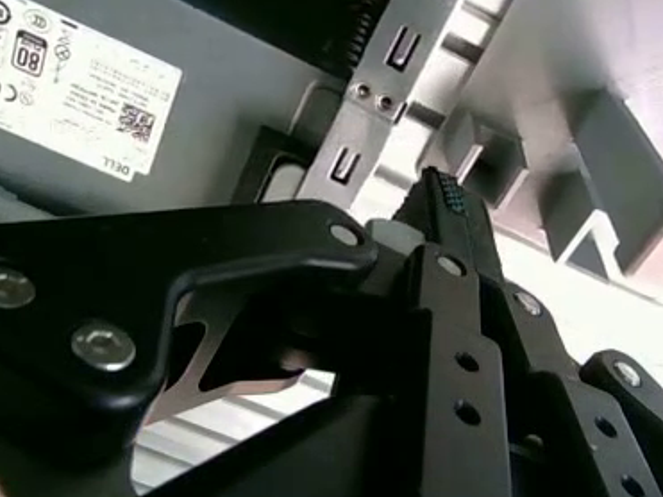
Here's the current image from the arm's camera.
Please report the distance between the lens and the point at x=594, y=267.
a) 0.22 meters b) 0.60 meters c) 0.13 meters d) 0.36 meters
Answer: d) 0.36 meters
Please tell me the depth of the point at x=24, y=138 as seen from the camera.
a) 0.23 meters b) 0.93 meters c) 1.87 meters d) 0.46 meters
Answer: a) 0.23 meters
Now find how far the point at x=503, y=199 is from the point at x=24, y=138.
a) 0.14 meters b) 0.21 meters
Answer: b) 0.21 meters
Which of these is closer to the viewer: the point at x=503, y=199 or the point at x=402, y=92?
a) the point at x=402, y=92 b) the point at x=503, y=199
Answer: a) the point at x=402, y=92
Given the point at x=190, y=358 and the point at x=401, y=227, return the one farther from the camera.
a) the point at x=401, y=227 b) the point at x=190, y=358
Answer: a) the point at x=401, y=227
